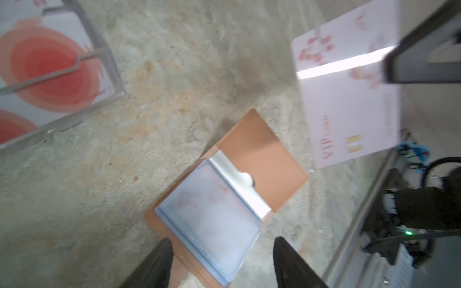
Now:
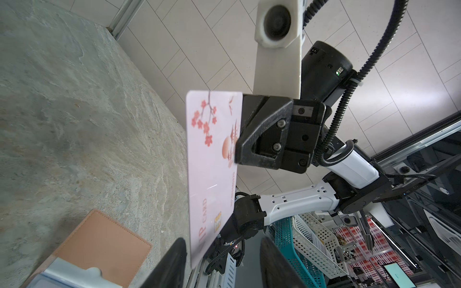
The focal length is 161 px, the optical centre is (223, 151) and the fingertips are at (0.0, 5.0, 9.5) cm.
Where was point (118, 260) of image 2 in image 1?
[269, 177]
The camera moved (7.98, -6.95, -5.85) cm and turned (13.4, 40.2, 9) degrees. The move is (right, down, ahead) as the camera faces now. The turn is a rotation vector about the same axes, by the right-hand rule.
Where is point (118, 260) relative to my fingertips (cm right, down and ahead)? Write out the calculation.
In image 1: (269, 177)
Lens distortion: small
Without the rotation = (269, 177) rotated by (-13.4, -40.2, -9) degrees = (157, 223)
Shift in x = 157 − 118 = 39 px
Pixels from centre = 157 − 223 = -66 px
Depth = (focal length × move right − pixels from centre × move ahead) ÷ shift = (161 × 7.98 − (-66) × (-5.85)) ÷ 39 = (1284.78 − 386.1) ÷ 39 = 898.68 ÷ 39 = 23.0 cm
Right of the camera ≈ -15.0 cm
Down from the camera ≈ 14.6 cm
Offset = (right, down, depth) − fingertips = (-15.0, 14.6, 23.0) − (0.0, 5.0, 9.5) = (-15.0, 9.6, 13.5) cm
Between the fingers? no
